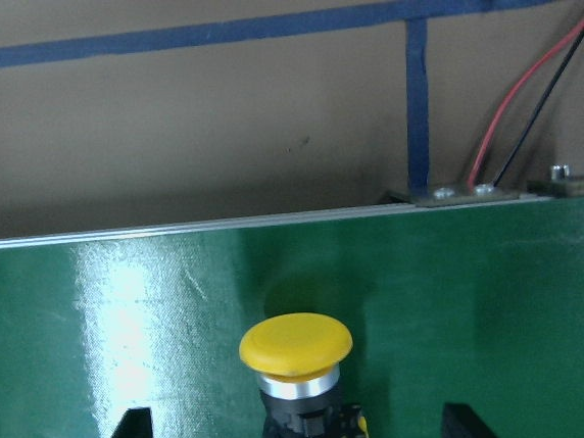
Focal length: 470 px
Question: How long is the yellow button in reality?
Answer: 1.6 in.

